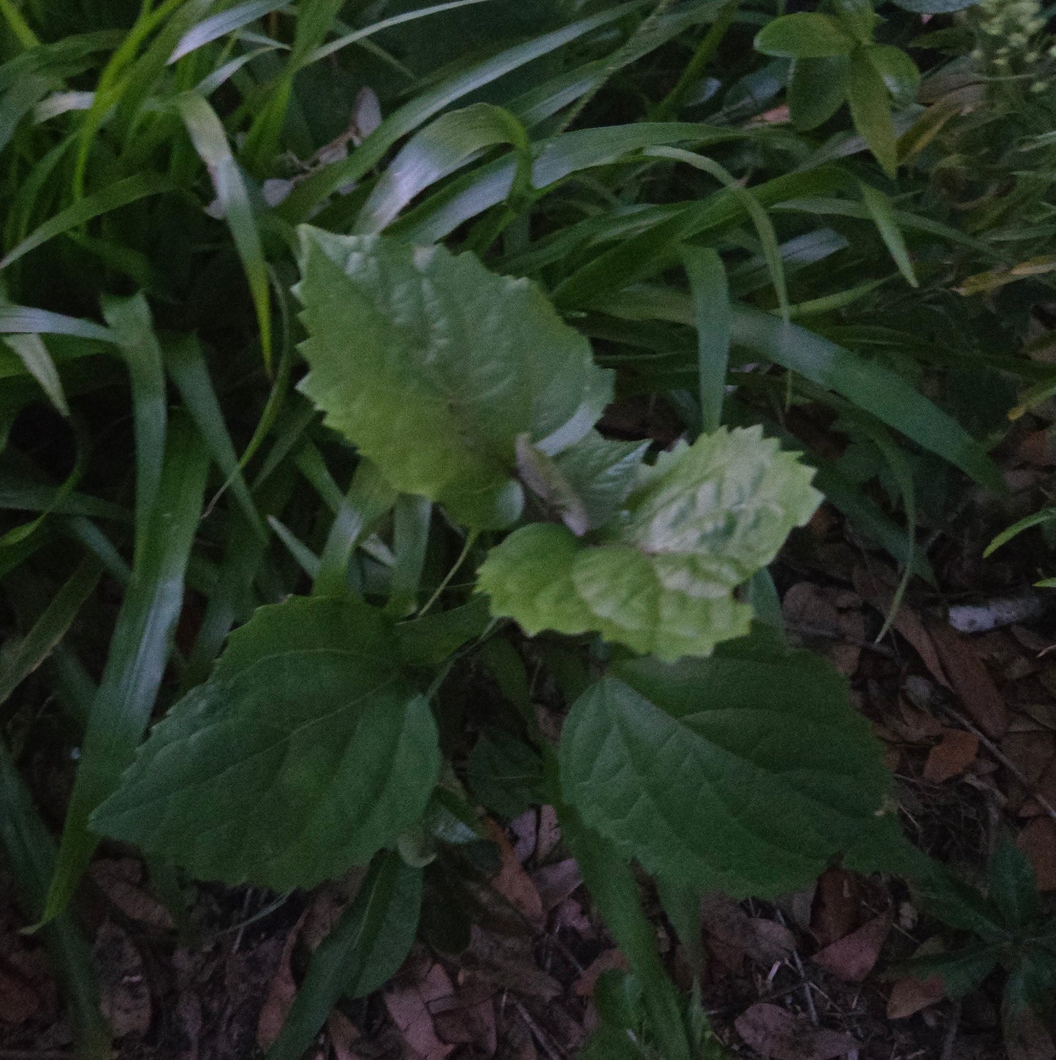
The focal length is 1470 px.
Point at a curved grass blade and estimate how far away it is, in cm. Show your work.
Location: (134, 655)
Edge pixels: (46, 922), (190, 426)
Span in the image = √((190 - 46)² + (922 - 426)²) = 516 px
Actual span ≈ 17.1 cm
Depth = focal length · actual span / span in the image = 1470 · 17.1 / 516 = 48.7 cm
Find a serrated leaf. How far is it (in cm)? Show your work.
Location: (660, 551)
Edge pixels: (495, 612), (810, 485)
Span in the image = √((810 - 495)² + (612 - 485)²) = 340 px
Actual span ≈ 8.4 cm
Depth = focal length · actual span / span in the image = 1470 · 8.4 / 340 = 36.3 cm
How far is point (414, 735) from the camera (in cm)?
43.6
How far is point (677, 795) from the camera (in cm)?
42.3
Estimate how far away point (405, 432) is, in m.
0.385
